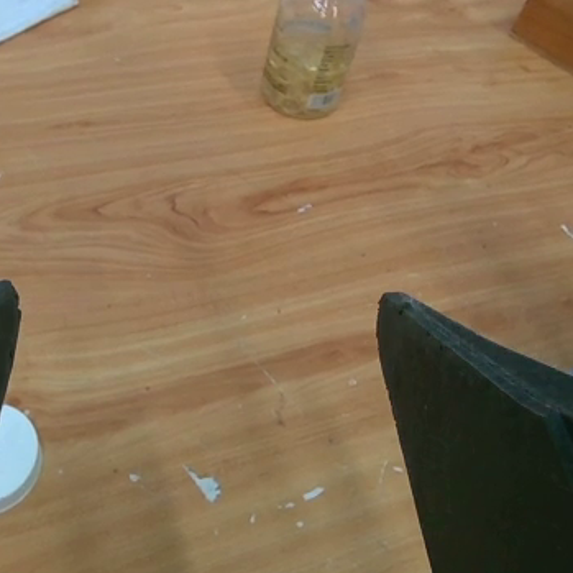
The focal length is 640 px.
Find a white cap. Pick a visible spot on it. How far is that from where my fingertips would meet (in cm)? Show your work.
Where the fingertips would meet: pixel (189, 302), depth ≈ 14.9 cm
White cap: pixel (7, 460), depth ≈ 23.6 cm
Ahead = object depth - fingertip depth = 23.6 - 14.9 = 8.7 cm
Right of the fingertips ≈ -6.8 cm
Down from the fingertips ≈ 7.0 cm
Distance = √(ahead² + right² + down²) = √(8.7² + (-6.8)² + 7.0²) = 13.1 cm
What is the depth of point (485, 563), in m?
0.09
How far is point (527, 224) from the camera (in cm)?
36.0
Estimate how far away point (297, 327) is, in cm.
30.0
